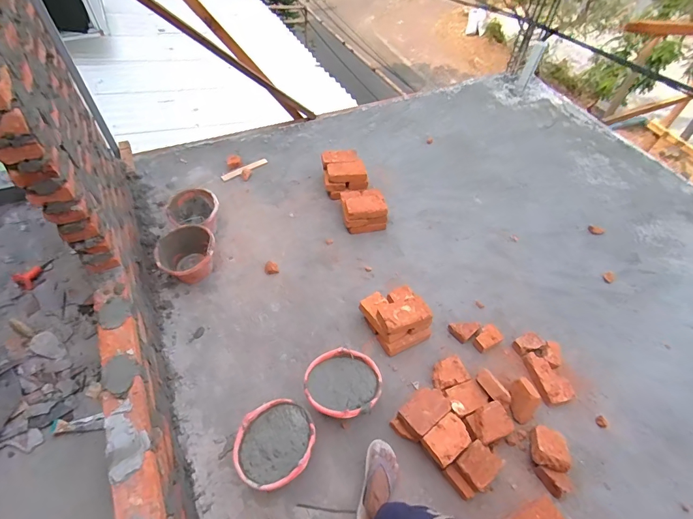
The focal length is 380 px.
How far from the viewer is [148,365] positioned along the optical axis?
4.112 ft

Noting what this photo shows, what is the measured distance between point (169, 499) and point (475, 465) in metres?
0.892

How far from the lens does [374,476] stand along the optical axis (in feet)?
3.848

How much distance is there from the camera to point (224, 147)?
2.239m

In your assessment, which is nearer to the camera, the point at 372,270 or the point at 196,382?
the point at 196,382

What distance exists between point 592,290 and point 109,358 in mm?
1958

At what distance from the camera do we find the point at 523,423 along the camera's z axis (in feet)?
4.530

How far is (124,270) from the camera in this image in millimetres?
1392

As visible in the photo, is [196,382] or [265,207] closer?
[196,382]

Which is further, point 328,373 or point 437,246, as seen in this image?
point 437,246

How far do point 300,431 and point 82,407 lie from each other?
2.584 ft

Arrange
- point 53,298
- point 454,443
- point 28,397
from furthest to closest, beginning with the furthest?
point 53,298
point 28,397
point 454,443

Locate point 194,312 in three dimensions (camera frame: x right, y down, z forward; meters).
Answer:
(-0.638, 0.223, 1.585)

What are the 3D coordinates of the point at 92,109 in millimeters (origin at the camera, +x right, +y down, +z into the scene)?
(-1269, -751, 1889)

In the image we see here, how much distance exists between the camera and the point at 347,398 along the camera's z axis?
125.6 cm

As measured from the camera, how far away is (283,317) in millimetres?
1568

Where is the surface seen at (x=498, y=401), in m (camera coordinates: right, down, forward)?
(0.524, 0.490, 1.306)

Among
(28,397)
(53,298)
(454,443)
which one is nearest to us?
(454,443)

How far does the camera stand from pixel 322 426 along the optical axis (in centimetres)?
127.7

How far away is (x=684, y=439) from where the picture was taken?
135.8cm

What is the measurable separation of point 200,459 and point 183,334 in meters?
0.487

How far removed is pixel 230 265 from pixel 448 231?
1.072 m

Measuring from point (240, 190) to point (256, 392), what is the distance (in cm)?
109.5
